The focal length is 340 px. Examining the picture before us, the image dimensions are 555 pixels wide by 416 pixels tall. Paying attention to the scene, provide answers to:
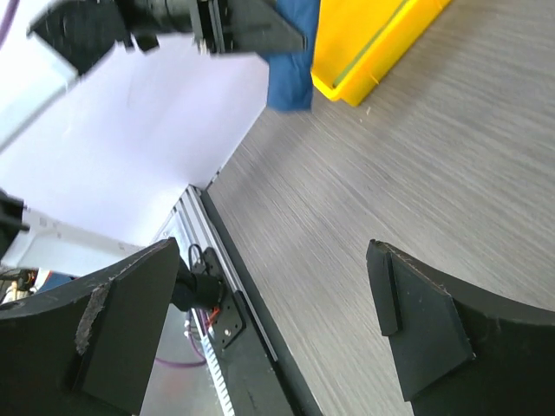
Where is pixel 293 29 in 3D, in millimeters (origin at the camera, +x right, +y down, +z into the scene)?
(14, -164, 311)

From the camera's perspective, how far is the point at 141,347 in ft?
0.369

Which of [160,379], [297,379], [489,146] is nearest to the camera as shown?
[489,146]

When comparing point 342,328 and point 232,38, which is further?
point 342,328

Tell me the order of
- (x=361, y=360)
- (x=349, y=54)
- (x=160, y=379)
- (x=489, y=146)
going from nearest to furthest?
(x=489, y=146) < (x=361, y=360) < (x=349, y=54) < (x=160, y=379)

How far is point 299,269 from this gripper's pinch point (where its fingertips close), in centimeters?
38.2

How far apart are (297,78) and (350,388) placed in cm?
36.4

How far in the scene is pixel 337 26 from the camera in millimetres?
617

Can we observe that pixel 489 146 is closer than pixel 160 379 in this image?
Yes

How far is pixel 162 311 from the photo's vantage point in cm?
13.2

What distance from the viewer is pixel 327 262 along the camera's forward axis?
489 mm

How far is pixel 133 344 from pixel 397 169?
1.355 ft

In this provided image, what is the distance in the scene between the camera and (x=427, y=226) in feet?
1.321

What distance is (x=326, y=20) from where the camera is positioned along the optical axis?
64.3cm

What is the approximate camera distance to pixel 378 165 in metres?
0.475

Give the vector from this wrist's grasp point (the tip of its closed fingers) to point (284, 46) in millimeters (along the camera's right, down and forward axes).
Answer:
(9, -171, 170)

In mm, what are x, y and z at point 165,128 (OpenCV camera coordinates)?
(-238, -165, 710)

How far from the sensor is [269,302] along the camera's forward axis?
0.546 meters

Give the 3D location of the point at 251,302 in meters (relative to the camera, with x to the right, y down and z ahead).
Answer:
(-0.047, 0.162, 0.578)

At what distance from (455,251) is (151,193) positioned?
0.654 metres

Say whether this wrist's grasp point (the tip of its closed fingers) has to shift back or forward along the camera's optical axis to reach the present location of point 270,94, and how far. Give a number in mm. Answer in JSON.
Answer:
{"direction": "forward", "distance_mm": 201}

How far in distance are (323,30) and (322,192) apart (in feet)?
1.086

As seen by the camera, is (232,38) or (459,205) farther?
(459,205)

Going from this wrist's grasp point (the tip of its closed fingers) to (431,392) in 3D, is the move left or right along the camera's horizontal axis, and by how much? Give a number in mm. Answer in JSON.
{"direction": "right", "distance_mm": 44}

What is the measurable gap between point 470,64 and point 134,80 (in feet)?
1.809

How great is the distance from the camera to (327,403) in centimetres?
42.7
